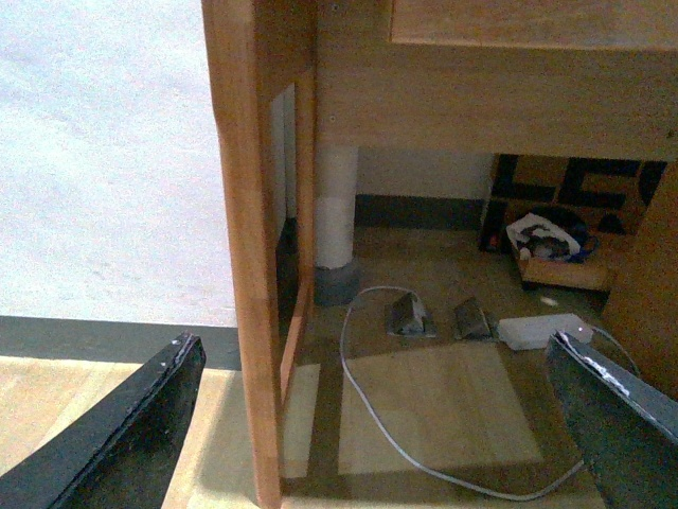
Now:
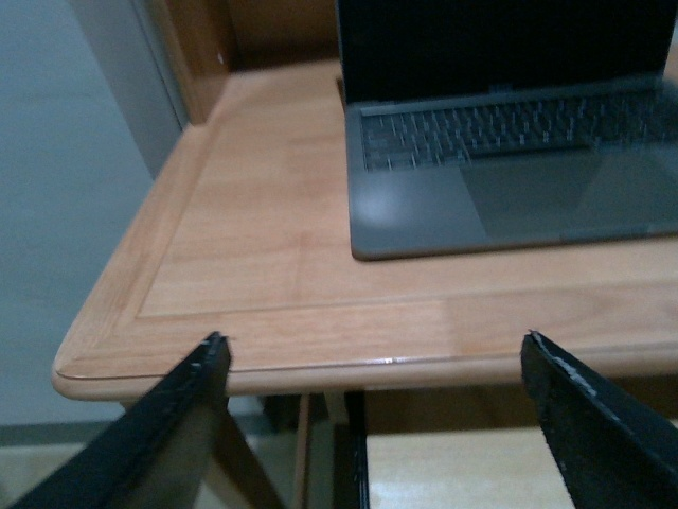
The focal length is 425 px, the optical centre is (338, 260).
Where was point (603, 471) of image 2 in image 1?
on the gripper
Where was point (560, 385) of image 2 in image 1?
on the gripper
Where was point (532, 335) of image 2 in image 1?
on the gripper
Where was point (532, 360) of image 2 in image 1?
on the gripper
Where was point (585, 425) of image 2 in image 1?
on the gripper
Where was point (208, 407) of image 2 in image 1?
on the gripper
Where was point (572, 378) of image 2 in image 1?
on the gripper
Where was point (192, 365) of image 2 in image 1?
on the gripper
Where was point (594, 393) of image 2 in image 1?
on the gripper
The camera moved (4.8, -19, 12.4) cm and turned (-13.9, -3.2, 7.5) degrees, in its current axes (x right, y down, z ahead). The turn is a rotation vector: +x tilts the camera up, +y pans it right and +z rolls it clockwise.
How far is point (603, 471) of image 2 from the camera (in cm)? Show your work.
In image 1: it moves with the camera, so can't triangulate
Depth by eye ≈ 7.3 cm
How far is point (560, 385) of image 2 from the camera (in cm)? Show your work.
In image 1: it moves with the camera, so can't triangulate
Depth by eye ≈ 8.2 cm
